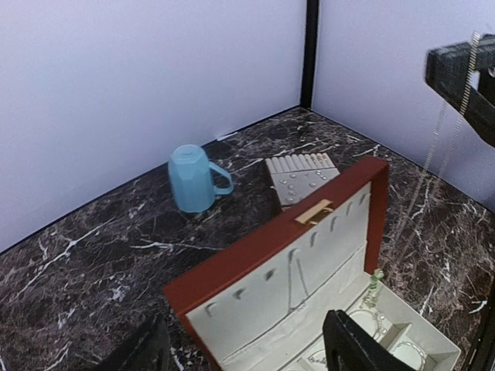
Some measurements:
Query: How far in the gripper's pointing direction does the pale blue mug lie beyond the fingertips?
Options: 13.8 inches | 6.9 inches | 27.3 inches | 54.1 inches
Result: 13.8 inches
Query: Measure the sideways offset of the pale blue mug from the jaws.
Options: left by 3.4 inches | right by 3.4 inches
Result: left by 3.4 inches
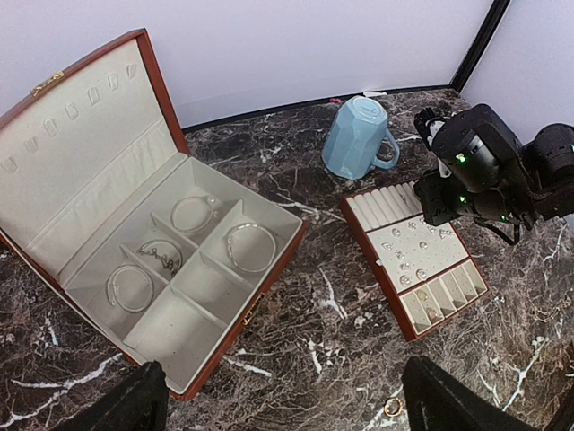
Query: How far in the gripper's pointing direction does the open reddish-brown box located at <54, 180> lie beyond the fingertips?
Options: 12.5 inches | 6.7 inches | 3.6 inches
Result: 6.7 inches
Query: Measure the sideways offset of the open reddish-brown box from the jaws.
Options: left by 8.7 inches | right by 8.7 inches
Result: left by 8.7 inches
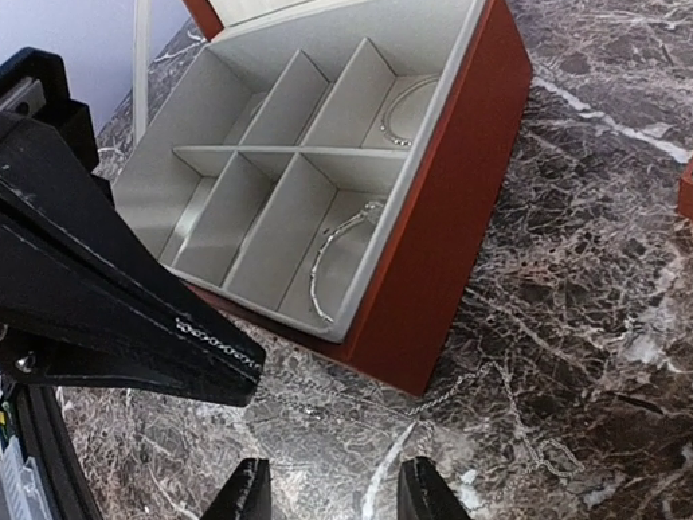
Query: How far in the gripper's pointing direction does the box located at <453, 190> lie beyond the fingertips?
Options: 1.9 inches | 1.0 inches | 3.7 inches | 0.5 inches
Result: 3.7 inches
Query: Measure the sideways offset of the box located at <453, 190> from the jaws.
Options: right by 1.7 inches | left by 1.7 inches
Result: right by 1.7 inches
